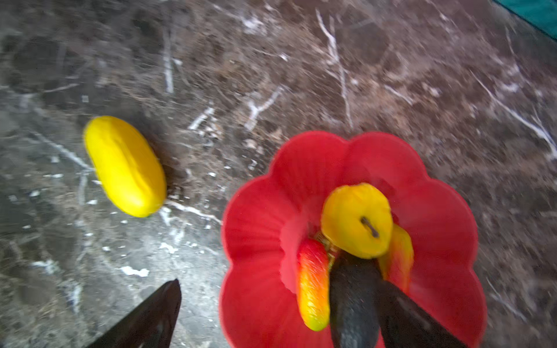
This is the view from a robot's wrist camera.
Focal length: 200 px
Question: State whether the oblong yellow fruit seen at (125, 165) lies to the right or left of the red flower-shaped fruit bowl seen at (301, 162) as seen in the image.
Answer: left

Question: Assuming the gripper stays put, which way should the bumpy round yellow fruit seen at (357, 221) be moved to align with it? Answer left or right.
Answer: left

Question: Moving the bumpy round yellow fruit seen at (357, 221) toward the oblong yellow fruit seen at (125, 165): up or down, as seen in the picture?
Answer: up

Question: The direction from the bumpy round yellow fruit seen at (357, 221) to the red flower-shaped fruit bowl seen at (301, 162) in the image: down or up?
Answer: up

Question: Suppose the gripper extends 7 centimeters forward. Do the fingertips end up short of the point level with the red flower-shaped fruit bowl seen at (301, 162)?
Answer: yes

